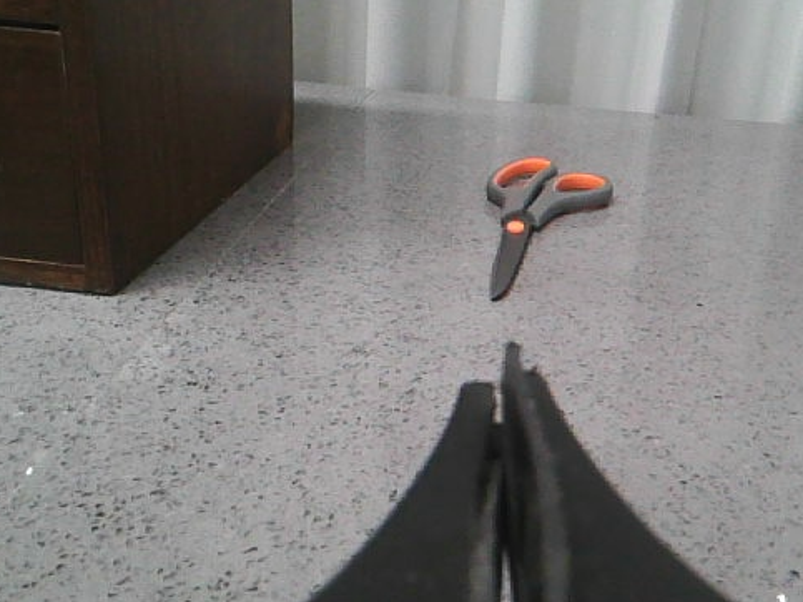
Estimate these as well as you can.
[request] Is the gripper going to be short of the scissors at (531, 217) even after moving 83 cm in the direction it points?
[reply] No
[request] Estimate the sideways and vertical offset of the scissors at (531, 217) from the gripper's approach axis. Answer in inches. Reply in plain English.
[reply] In the tool frame, pointing the fingers straight at the scissors at (531, 217) calls for a shift of 0.7 in to the right and 3.7 in down.
